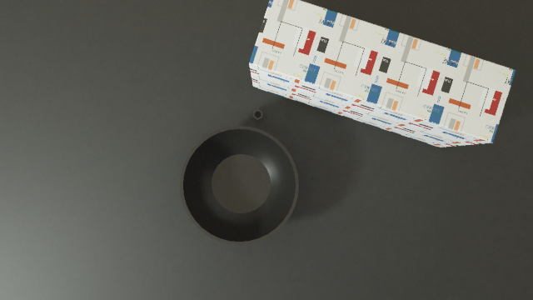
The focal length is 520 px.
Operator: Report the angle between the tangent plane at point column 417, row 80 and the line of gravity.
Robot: 90 degrees
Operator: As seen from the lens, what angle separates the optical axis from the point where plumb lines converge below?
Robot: 1 degree
